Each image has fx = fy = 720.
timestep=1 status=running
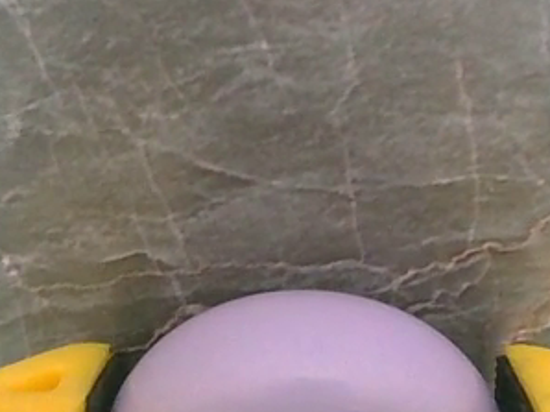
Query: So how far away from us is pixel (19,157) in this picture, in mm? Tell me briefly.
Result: The depth of pixel (19,157) is 85 mm.
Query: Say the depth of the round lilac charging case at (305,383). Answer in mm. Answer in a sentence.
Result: In this image, the depth of the round lilac charging case at (305,383) is roughly 78 mm.
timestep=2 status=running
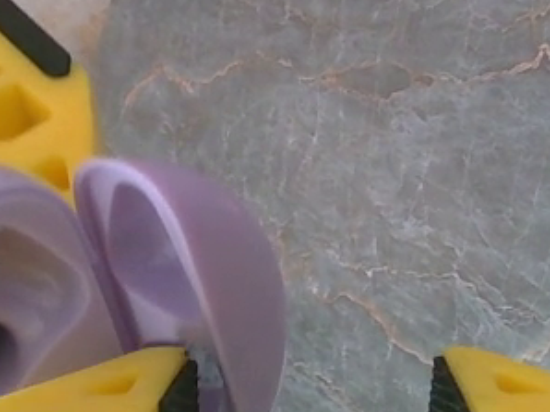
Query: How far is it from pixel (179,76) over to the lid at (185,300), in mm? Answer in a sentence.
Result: The estimated distance from the lid at (185,300) to pixel (179,76) is 418 mm.
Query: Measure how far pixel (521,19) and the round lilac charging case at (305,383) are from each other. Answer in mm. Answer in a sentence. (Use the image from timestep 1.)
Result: From pixel (521,19) to the round lilac charging case at (305,383) it is 45 mm.
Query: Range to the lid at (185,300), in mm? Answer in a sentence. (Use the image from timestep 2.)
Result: Measured from the camera, the lid at (185,300) is 91 mm away.
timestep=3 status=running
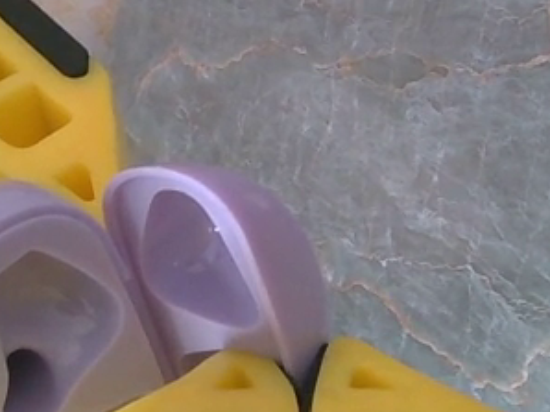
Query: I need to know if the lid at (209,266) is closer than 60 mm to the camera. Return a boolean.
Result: False
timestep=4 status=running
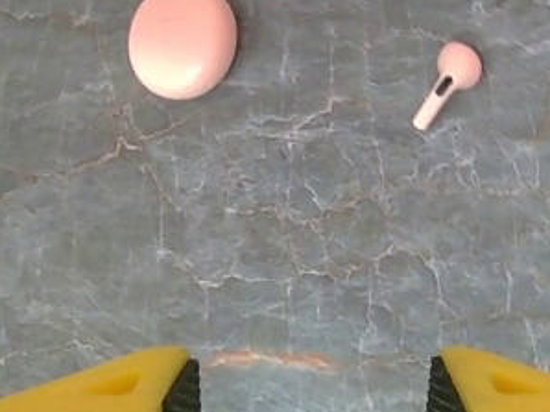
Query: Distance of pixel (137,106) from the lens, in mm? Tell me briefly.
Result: Pixel (137,106) has a depth from the camera of 322 mm.
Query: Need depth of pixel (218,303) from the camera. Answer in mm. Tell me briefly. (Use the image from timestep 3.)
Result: Pixel (218,303) has a depth from the camera of 86 mm.
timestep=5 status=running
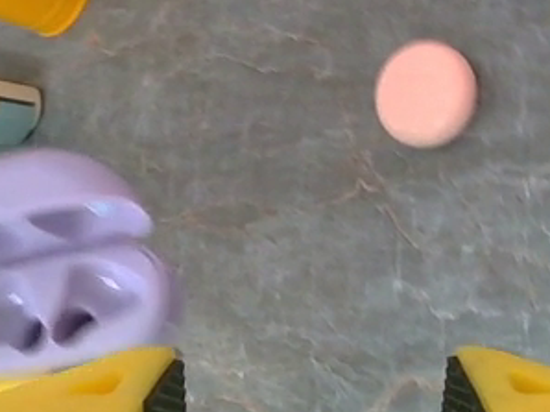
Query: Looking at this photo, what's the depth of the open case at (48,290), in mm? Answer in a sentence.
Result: Relative to the camera, the open case at (48,290) sits at a depth of 150 mm.
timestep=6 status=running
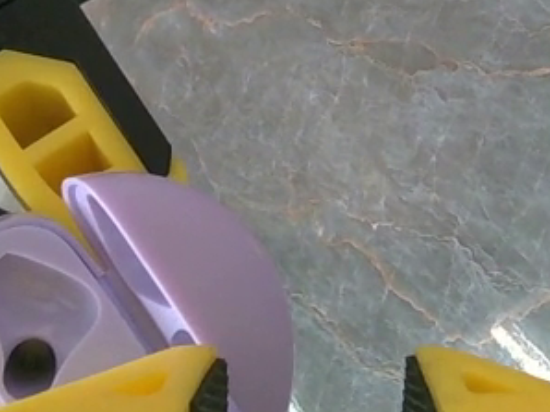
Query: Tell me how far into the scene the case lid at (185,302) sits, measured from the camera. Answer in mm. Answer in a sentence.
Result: The case lid at (185,302) lies at roughly 96 mm from the camera.
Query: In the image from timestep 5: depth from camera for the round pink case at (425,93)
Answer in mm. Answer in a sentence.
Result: The range from the camera to the round pink case at (425,93) is 321 mm.
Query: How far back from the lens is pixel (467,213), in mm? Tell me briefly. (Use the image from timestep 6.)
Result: Pixel (467,213) has a depth from the camera of 317 mm.
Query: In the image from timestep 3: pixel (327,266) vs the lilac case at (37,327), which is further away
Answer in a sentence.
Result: Of pixel (327,266) and the lilac case at (37,327), the one sitting further away is pixel (327,266).
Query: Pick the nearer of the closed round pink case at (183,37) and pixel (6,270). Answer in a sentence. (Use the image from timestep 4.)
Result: Between the closed round pink case at (183,37) and pixel (6,270), the one that comes first in depth is the closed round pink case at (183,37).
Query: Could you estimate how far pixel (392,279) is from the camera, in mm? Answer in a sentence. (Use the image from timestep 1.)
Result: Judging by eye, pixel (392,279) is 91 mm from the camera.
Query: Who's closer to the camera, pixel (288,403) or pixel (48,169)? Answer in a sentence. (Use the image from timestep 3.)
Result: Checking pixel (288,403) against pixel (48,169), the one with less depth is pixel (288,403).
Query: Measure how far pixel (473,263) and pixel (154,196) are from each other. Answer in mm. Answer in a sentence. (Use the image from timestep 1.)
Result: Measured in 3D, the distance from pixel (473,263) to pixel (154,196) is 40 mm.
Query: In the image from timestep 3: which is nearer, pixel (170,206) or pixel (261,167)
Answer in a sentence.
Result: Looking at pixel (170,206) and pixel (261,167), what sits nearer the lens is pixel (170,206).
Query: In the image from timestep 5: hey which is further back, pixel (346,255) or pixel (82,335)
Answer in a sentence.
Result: Of the pair pixel (346,255) and pixel (82,335), the one farther out is pixel (346,255).
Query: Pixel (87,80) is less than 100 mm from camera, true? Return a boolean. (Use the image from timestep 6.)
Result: False
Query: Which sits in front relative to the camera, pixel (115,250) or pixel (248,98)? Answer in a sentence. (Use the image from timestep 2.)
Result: Of pixel (115,250) and pixel (248,98), the camera is closer to pixel (115,250).
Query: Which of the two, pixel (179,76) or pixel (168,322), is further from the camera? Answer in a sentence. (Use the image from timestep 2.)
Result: Between pixel (179,76) and pixel (168,322), the object deeper in the scene is pixel (179,76).
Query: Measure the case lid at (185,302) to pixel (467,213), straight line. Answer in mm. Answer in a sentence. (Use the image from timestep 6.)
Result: distance from the case lid at (185,302) to pixel (467,213) is roughly 242 mm
